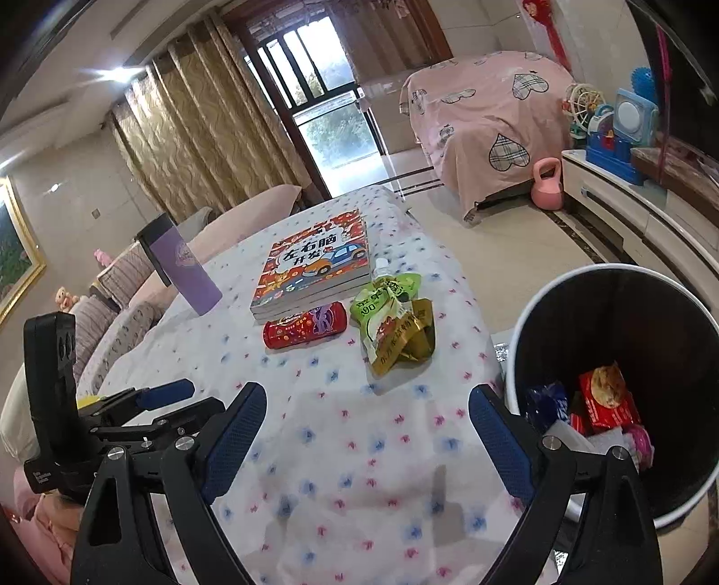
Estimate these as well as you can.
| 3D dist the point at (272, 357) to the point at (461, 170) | 1.195 m |
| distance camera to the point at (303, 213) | 0.611 m |
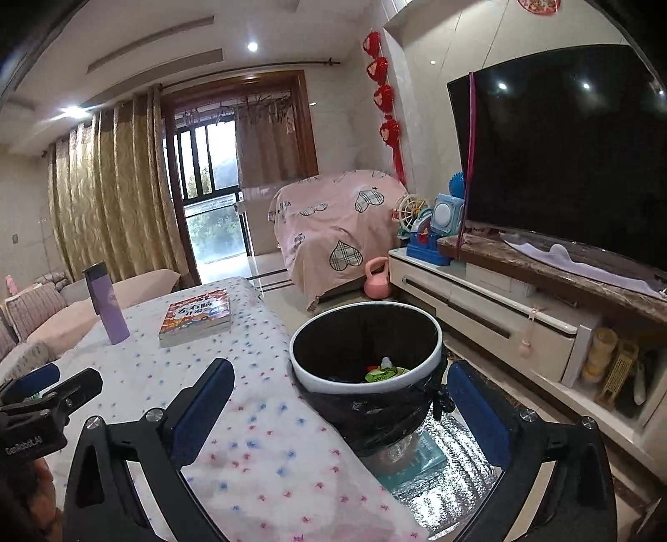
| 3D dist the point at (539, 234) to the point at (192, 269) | 2.644 m |
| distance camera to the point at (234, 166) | 3.301 m |
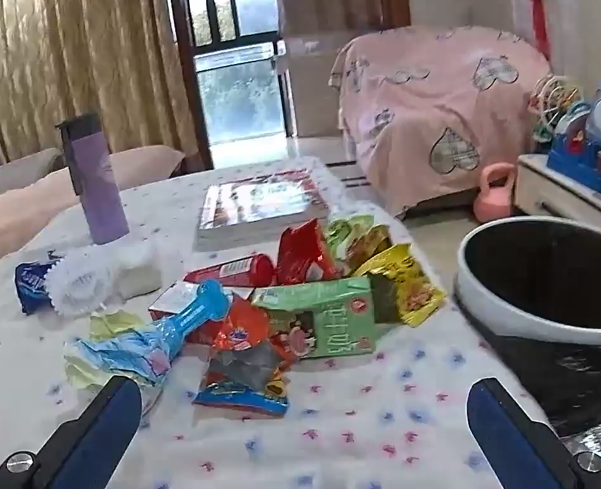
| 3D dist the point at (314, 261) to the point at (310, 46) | 3.554 m |
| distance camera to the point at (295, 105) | 3.573 m |
